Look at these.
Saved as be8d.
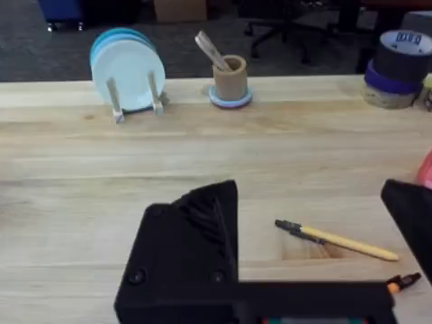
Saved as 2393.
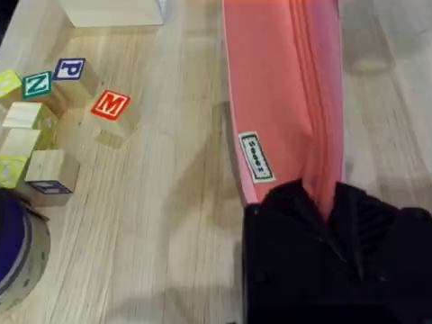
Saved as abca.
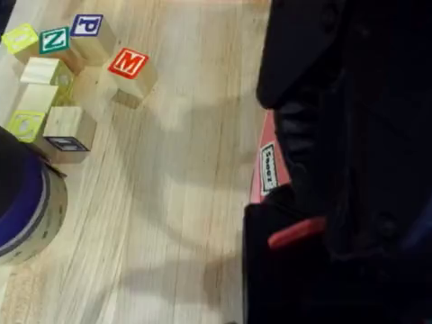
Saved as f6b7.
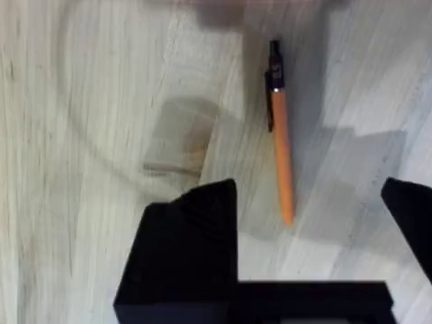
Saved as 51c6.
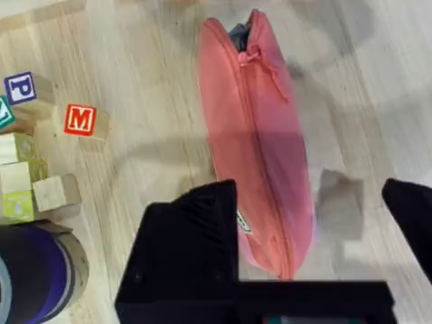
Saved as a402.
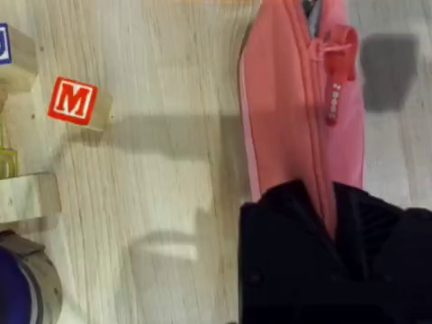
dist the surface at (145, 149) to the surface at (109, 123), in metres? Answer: 0.03
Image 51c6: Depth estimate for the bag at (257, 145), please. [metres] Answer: 0.25
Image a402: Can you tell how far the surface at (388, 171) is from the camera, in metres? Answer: 0.26
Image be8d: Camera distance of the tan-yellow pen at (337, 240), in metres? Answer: 0.38
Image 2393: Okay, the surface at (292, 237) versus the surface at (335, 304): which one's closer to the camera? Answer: surface at (335, 304)
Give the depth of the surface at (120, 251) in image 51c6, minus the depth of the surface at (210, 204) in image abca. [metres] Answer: 0.07
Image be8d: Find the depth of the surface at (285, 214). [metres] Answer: 0.42
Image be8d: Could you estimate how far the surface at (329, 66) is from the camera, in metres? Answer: 2.41
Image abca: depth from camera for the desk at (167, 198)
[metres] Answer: 0.28
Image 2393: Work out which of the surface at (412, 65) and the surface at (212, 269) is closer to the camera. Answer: surface at (212, 269)
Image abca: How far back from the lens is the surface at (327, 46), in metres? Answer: 0.11
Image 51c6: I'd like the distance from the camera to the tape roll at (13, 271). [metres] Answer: 0.26
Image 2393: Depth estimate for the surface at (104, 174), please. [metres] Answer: 0.32
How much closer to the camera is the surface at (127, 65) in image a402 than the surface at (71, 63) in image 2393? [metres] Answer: 0.08
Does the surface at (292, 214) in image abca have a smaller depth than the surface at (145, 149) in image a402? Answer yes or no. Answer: Yes.
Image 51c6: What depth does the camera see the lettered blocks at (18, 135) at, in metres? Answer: 0.34
